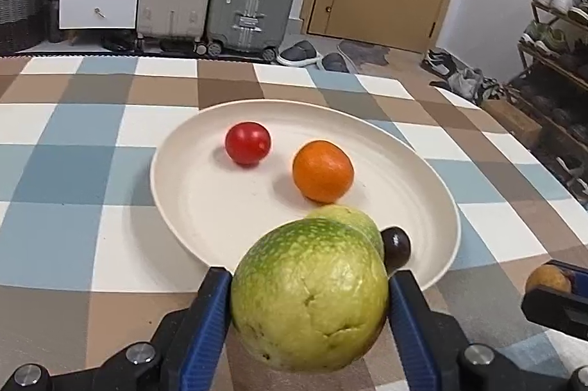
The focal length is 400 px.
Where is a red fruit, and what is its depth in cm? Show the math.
Position in the image: (247, 143)
Edge pixels: (231, 158), (263, 127)
Apparent size = sqrt((263 - 231)**2 + (158 - 127)**2) = 45 px
True size ~ 3.1 cm
Distance from the camera = focal length * true size / apparent size = 400 * 3.1 / 45 = 27.6 cm
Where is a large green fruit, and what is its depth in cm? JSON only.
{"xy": [311, 284], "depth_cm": 10.0}
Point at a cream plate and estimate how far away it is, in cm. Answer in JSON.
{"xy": [218, 206], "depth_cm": 23.9}
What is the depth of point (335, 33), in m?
2.249
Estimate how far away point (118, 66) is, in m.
0.369
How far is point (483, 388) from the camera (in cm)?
6.7
